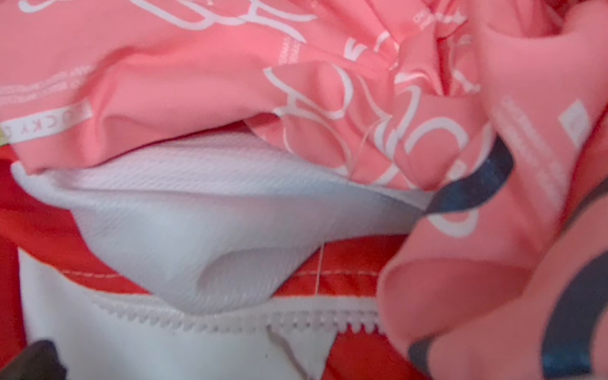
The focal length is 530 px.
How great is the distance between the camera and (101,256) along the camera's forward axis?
0.152 metres

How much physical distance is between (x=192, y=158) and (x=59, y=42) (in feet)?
0.148

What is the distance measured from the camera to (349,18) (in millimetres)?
136

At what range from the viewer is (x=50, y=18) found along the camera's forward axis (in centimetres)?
13.9

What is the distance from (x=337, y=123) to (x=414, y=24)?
0.031 metres

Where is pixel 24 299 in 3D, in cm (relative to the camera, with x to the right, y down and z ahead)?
(-8.6, 2.9, 17.7)

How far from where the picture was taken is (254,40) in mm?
135

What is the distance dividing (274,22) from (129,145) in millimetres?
48

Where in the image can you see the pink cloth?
(456, 0)

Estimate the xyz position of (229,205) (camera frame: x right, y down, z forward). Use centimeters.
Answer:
(-1.9, 0.2, 14.4)

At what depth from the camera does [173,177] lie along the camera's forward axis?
0.461 ft

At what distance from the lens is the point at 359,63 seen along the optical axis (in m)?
0.133

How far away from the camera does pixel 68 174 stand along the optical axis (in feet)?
0.460

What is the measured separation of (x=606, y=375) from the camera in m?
0.064
